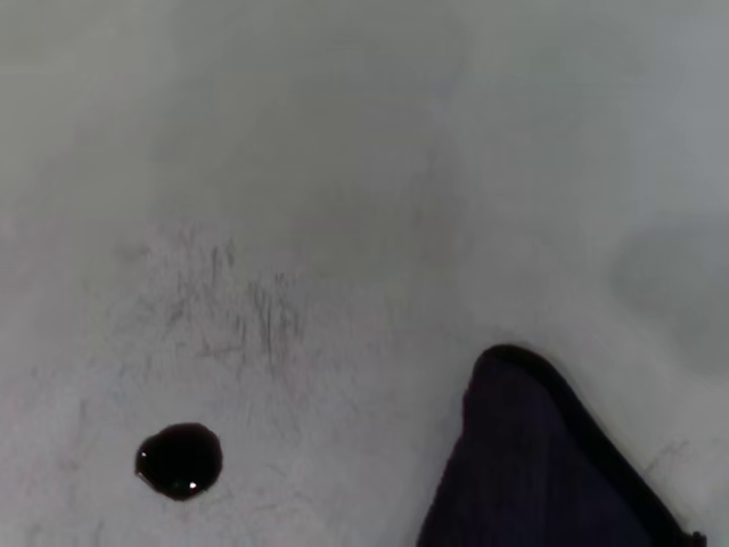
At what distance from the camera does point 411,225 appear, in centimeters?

25.7 cm

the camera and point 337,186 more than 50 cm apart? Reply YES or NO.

NO

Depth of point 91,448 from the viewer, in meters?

0.242 m

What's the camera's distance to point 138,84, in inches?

10.5 in

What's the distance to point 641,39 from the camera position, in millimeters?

274 mm

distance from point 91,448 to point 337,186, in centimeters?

12.7 cm

